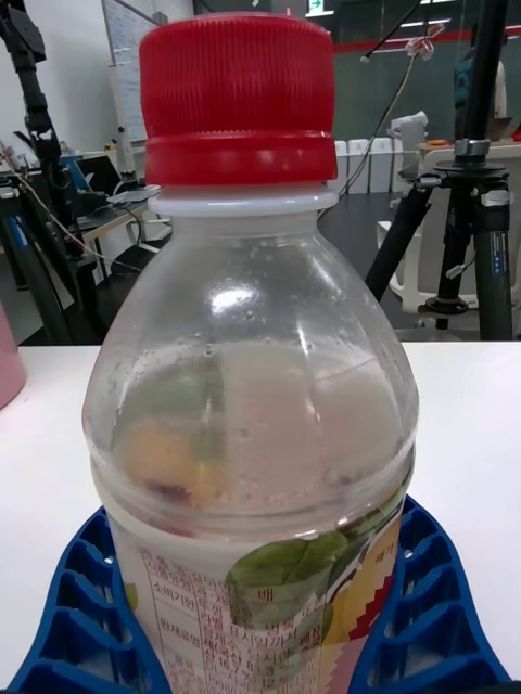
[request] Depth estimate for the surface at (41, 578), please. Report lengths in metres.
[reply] About 0.219 m
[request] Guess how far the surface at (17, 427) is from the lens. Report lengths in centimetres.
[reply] About 33.8 cm
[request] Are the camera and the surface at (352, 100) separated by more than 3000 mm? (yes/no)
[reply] Yes
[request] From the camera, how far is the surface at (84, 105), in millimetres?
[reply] About 2978 mm
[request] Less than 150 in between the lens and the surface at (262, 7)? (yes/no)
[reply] No
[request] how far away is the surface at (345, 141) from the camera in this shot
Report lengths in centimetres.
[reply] About 609.5 cm
